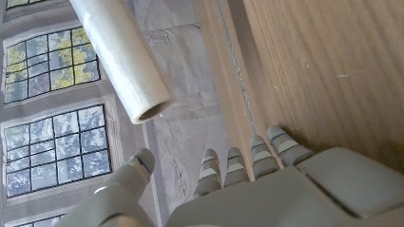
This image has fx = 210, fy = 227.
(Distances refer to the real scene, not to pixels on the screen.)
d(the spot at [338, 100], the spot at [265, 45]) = 0.09m
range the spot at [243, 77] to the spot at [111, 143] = 0.39m
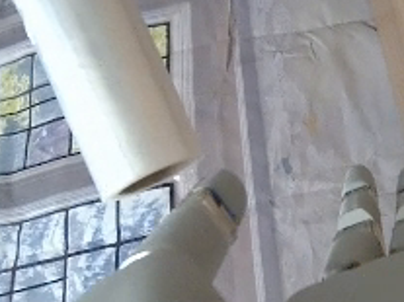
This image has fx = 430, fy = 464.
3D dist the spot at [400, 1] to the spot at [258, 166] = 0.25m
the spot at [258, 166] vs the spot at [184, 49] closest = the spot at [258, 166]
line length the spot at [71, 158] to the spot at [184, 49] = 0.19m
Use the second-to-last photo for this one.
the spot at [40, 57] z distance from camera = 0.60m
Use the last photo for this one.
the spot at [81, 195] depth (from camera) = 0.62m
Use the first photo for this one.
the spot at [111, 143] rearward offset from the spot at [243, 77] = 0.24m
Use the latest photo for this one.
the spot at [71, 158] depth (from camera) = 0.64m
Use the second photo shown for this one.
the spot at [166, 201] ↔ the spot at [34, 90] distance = 0.27m
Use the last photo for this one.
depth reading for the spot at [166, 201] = 0.57m
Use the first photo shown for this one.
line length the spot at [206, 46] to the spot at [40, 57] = 0.46m
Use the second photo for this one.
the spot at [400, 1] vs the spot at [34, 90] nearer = the spot at [400, 1]
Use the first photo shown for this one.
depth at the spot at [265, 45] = 0.19m
